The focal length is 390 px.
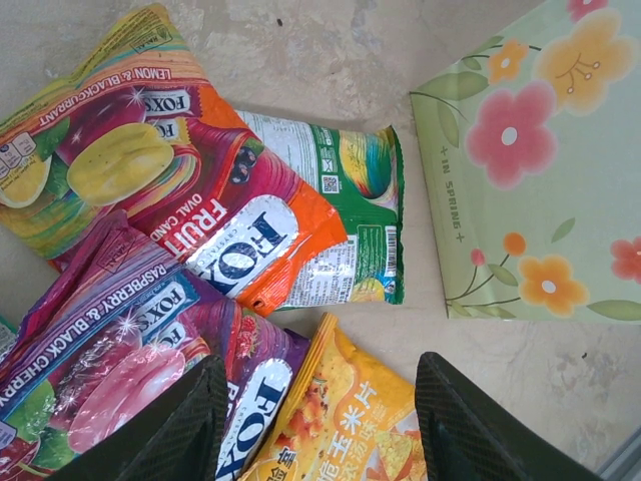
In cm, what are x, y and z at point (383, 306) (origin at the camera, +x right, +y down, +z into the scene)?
(5.2, 5.3, 30.7)

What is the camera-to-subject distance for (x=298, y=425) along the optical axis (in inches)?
9.10

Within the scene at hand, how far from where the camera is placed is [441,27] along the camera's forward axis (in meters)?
0.39

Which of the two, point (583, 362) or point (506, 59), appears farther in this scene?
point (583, 362)

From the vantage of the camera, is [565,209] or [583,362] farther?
[583,362]

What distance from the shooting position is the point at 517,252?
0.881 feet

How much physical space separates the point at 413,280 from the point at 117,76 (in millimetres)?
253

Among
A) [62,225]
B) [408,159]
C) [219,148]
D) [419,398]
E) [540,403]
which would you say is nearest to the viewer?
[419,398]

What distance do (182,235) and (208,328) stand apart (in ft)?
0.16

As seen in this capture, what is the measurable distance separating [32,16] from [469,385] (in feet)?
0.90

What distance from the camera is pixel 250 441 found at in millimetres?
214

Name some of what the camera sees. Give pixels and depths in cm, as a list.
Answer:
- purple-pink packet (110, 351): 15.9 cm
- red-orange packet (200, 200): 19.8 cm
- yellow-orange chips packet (351, 421): 25.7 cm

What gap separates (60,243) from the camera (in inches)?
7.35

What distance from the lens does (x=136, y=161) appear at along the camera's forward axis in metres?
0.19

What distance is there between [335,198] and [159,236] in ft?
0.37

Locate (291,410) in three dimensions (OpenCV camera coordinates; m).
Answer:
(-0.014, 0.101, 0.228)

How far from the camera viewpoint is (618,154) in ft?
0.68

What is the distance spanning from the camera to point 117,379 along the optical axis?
0.528 feet
